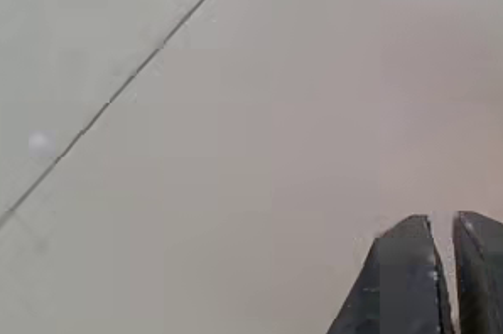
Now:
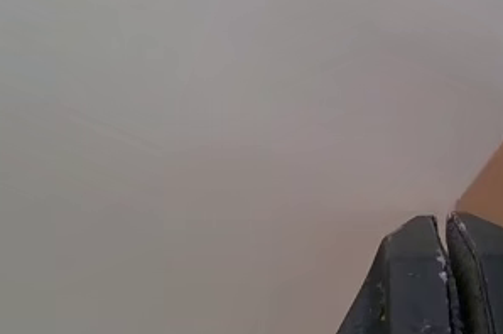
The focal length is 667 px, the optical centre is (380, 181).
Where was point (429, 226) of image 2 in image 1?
on the gripper
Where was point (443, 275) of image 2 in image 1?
on the gripper
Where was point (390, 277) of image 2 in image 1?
on the gripper
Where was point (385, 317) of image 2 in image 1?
on the gripper
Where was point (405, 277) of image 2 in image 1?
on the gripper
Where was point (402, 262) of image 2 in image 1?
on the gripper
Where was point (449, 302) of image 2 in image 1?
on the gripper
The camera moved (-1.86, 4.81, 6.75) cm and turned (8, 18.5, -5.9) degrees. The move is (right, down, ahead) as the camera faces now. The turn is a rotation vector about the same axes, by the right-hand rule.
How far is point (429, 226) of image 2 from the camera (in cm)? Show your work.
In image 1: it moves with the camera, so can't triangulate
Depth ≈ 8.5 cm
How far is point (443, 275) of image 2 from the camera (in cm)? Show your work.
In image 1: it moves with the camera, so can't triangulate
Depth ≈ 7.4 cm
